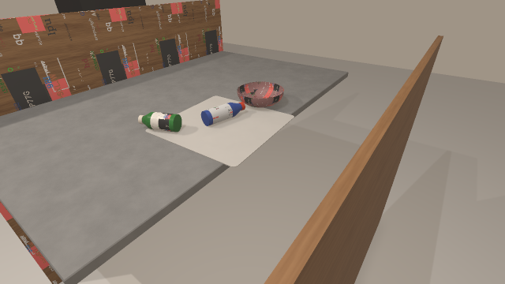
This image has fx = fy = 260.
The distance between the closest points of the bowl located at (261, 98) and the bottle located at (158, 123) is 23.6cm.
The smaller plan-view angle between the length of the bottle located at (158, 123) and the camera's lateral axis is 13°.
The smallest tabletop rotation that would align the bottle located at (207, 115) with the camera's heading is 51°.
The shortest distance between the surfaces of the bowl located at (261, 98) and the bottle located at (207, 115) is 1.4cm.
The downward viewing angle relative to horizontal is 32°.
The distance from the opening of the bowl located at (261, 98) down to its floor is 5.1cm.
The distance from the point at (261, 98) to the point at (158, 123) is 42.9cm.
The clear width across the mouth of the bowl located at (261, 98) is 17.7cm.
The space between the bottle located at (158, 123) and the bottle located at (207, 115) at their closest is 6.5cm.
